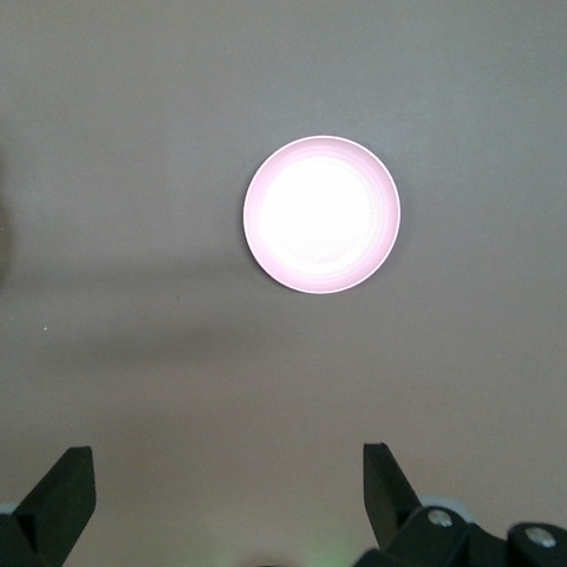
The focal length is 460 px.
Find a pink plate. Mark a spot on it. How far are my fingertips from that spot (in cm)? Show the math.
Where the fingertips would meet: at (229, 452), depth ≈ 16.4 cm
Pink plate: at (321, 214), depth ≈ 58.7 cm
Forward = object depth − fingertip depth = 58.7 − 16.4 = 42.3 cm
Right of the fingertips ≈ 9.1 cm
Down from the fingertips ≈ -15.1 cm
Distance = √(forward² + right² + down²) = √(42.3² + 9.1² + (-15.1)²) = 45.8 cm
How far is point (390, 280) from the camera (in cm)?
60.6
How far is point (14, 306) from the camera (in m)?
0.619
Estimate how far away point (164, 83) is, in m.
0.567
